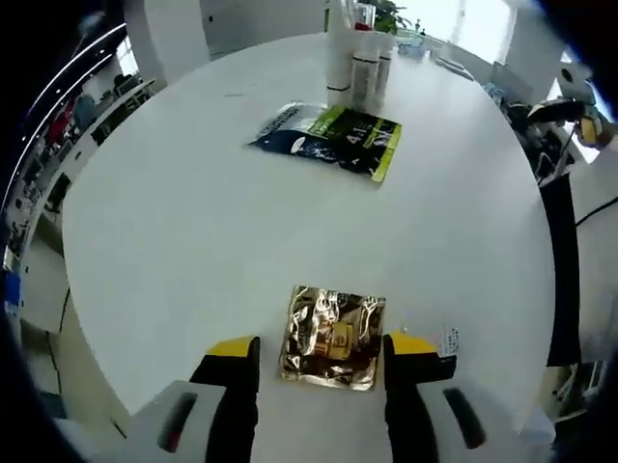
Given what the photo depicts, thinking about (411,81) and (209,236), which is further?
(411,81)

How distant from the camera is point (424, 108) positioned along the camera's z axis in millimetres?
256

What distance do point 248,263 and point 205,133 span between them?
8.55 inches

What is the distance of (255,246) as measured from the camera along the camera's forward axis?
0.150 meters

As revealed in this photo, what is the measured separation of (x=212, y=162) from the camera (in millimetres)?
194

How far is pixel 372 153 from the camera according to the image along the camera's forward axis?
18.8 centimetres

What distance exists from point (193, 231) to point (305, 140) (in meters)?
0.145

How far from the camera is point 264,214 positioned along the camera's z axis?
162mm

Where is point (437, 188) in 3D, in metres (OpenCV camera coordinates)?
(0.121, -0.056, 0.175)

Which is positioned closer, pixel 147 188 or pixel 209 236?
pixel 209 236

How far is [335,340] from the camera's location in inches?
4.75

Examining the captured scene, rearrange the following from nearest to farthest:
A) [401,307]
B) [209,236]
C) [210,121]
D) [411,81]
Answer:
[401,307] < [209,236] < [210,121] < [411,81]

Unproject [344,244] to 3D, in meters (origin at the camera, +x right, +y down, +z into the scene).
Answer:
(0.019, 0.000, 0.150)

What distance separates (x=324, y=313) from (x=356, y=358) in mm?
38

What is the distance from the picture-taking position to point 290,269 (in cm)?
14.2

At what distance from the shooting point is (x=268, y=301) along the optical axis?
5.22 inches

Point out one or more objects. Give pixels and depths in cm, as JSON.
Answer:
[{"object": "flat dark-and-green pouch", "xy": [334, 140], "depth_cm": 19.7}, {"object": "gold foil sachet", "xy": [332, 335], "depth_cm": 12.2}, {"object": "round white bench", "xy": [194, 221], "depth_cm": 16.1}]

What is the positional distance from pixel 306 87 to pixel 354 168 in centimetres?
23.1
